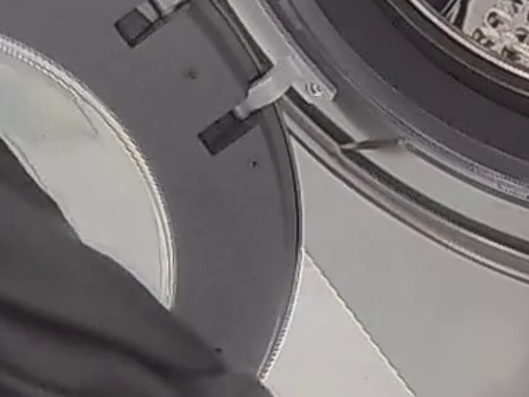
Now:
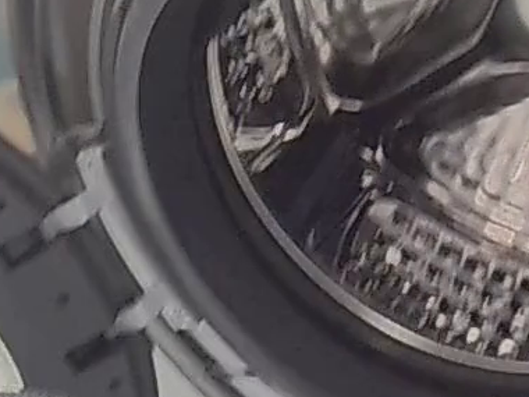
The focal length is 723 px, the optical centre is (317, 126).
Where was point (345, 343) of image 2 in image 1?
[498, 100]
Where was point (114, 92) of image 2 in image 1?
out of view
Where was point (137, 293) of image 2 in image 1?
[265, 66]
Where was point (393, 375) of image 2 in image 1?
out of view
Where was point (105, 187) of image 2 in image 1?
out of view
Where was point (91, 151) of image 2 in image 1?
out of view
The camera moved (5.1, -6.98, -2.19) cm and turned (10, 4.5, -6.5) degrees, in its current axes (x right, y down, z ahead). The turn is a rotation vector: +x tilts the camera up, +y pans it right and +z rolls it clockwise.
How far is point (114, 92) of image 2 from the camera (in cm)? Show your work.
In image 1: out of view, so can't triangulate
Estimated depth ~ 36.6 cm
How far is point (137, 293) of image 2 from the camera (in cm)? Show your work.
In image 1: (265, 66)
Lens distortion: too large to triangulate
Estimated depth ~ 44.2 cm
